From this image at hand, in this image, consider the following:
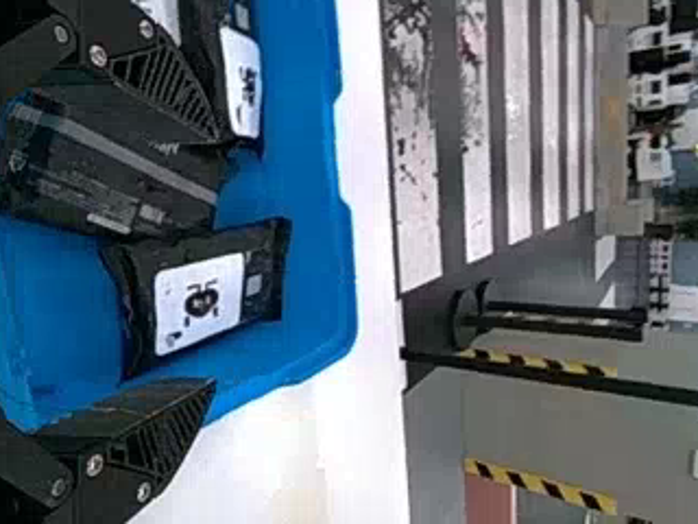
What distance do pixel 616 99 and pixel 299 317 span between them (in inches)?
290.61

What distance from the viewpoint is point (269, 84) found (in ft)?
1.21

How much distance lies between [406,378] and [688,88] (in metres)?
9.20

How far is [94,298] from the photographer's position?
0.979 ft

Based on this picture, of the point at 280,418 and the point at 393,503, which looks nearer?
the point at 280,418

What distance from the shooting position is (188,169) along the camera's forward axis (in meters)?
0.31

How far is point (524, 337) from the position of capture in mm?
2635

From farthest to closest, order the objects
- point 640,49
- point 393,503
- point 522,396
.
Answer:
point 640,49 → point 522,396 → point 393,503

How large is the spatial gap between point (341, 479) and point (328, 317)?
8.62 inches

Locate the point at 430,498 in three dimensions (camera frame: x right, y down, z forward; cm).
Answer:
(41.9, 121.0, 237.6)

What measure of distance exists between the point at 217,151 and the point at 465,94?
2.48m

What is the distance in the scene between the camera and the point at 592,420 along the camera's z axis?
2204 millimetres

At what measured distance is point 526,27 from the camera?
11.053ft

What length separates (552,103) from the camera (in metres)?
4.03

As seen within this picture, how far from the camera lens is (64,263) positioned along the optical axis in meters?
0.28

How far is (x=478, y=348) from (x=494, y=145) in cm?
127.8

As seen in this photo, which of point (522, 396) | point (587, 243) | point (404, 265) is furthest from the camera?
point (587, 243)

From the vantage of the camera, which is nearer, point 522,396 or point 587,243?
point 522,396

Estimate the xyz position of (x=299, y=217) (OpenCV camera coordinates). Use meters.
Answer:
(-0.038, -0.035, 0.379)

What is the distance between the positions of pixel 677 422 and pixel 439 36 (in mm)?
2100

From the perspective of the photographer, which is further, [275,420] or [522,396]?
[522,396]

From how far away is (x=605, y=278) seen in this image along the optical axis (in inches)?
262.89

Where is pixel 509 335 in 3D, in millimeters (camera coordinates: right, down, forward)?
(934, 427, 2687)
